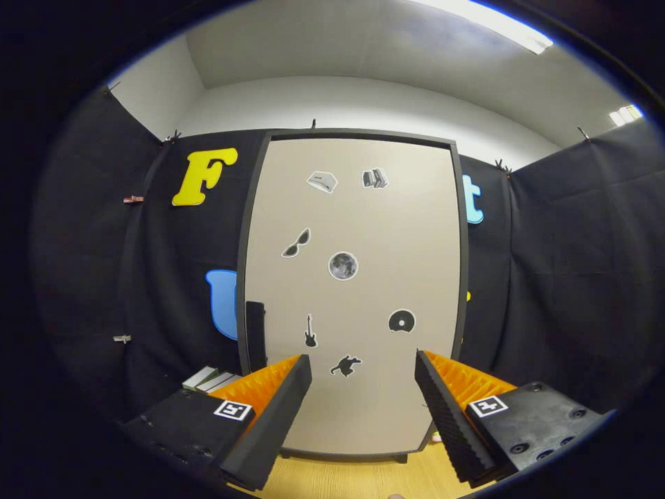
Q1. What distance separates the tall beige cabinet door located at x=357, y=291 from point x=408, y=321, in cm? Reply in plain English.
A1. The distance separating the tall beige cabinet door located at x=357, y=291 and point x=408, y=321 is roughly 9.1 cm.

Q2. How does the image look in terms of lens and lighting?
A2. Wide fisheye view with dark corners, lit from overhead

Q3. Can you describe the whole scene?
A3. A tall beige panel with a dark frame stands in front of black curtains, with several black, white and grey stickers on it. Large colourful letter shapes hang on the curtains at either side. Two gripper fingers with orange inner parts reach in from the bottom of the view.

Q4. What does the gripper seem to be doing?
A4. Approaching the panel, possibly to open it

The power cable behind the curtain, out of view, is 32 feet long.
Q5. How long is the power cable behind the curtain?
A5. The power cable is 32 feet long.

